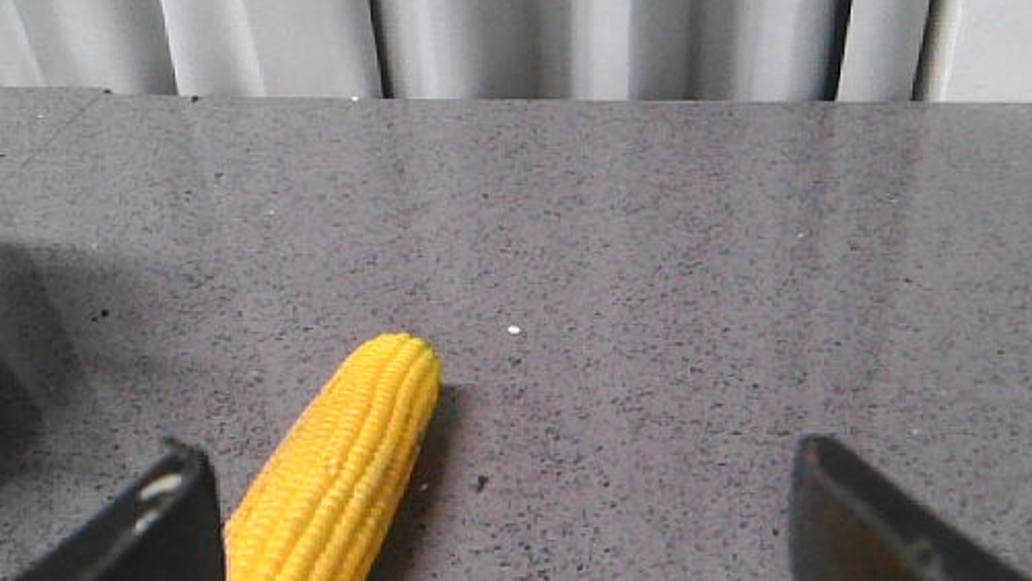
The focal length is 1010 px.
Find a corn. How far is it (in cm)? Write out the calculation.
Position in the image: (310, 526)
Opposite edges: (249, 490), (379, 547)
Apparent size = √((379 − 249)² + (547 − 490)²) = 142 px
Real size ≈ 4.8 cm
Distance = focal length × real size / apparent size = 1010 × 4.8 / 142 = 34.1 cm
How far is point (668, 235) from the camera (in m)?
0.537
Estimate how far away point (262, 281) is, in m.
0.521
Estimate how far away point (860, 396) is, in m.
0.426
